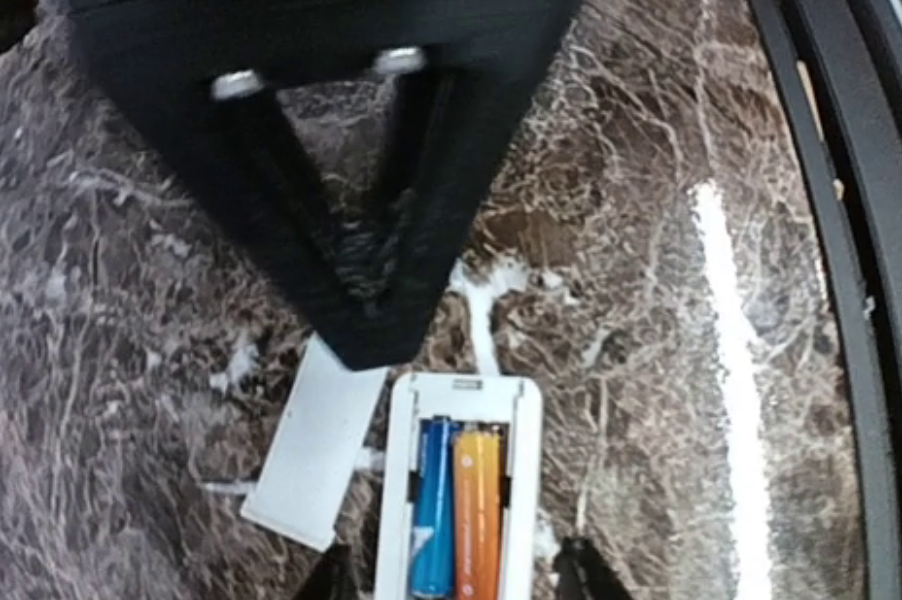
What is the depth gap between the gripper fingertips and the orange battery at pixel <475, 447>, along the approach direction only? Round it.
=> approx. 5 centimetres
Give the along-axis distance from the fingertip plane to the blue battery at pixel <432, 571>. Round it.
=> approx. 3 centimetres
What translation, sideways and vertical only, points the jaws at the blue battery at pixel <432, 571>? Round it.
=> left 1 centimetre; down 4 centimetres
